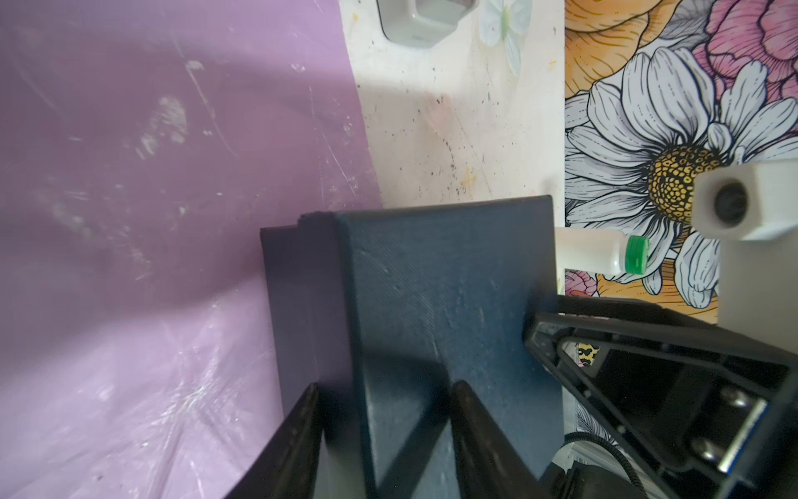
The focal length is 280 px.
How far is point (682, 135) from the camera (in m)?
0.376
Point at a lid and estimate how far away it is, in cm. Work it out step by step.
Position in the image: (638, 243)
Edge pixels: (634, 273), (638, 236)
Span in the image = √((638 - 634)² + (273 - 236)²) = 37 px
Physical span ≈ 3.9 cm
Distance from the camera = focal length · physical span / span in the image = 280 · 3.9 / 37 = 29.5 cm
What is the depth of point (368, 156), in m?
0.182
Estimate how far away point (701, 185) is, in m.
0.145
